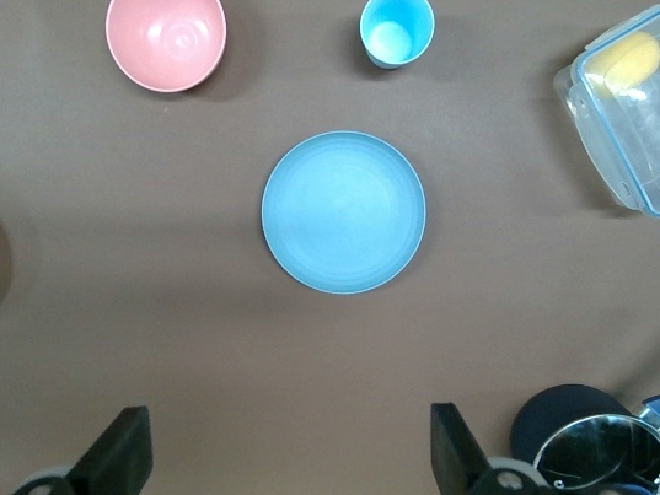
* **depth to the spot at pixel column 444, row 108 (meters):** 0.58
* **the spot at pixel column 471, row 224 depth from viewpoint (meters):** 0.60
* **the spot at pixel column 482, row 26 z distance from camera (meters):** 0.56
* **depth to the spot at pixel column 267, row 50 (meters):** 0.57
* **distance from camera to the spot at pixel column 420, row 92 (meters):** 0.57
